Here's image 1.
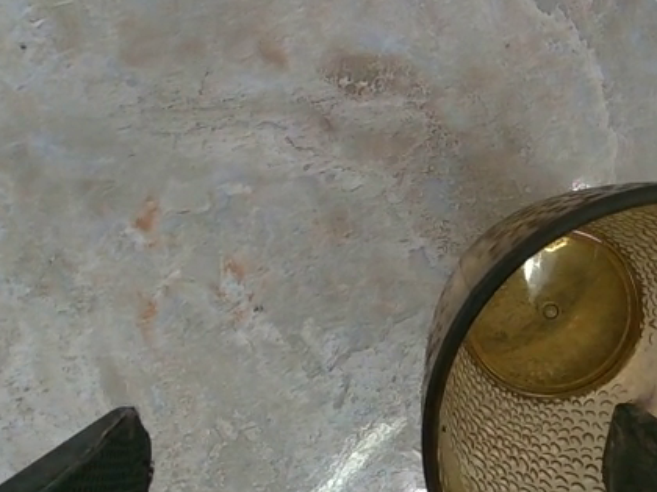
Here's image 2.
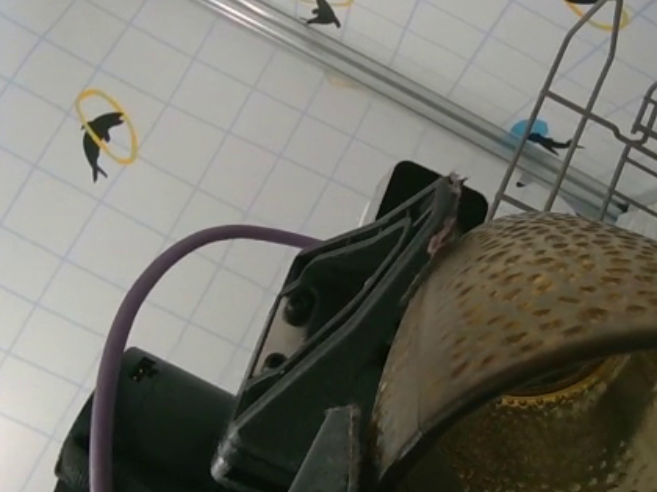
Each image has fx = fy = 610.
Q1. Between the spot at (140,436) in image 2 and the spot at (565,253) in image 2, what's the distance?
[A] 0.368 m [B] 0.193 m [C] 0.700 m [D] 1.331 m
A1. B

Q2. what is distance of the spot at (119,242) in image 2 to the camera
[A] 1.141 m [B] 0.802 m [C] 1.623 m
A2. B

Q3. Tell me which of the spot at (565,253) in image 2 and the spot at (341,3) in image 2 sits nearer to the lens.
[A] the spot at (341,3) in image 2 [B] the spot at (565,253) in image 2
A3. B

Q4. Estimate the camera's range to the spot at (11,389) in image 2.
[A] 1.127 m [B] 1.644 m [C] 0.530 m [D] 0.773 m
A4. D

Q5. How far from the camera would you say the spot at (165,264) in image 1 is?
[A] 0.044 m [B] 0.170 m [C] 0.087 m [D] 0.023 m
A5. B

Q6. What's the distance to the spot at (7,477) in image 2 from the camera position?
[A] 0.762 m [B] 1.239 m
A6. A

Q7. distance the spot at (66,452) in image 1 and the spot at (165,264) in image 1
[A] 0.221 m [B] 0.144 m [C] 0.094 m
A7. C

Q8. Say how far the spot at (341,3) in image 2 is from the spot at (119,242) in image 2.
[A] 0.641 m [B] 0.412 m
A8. B

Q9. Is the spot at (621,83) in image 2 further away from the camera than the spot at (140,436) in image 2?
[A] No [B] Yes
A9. B

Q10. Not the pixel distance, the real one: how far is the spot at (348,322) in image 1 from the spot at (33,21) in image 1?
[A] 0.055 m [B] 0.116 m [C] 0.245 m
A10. B

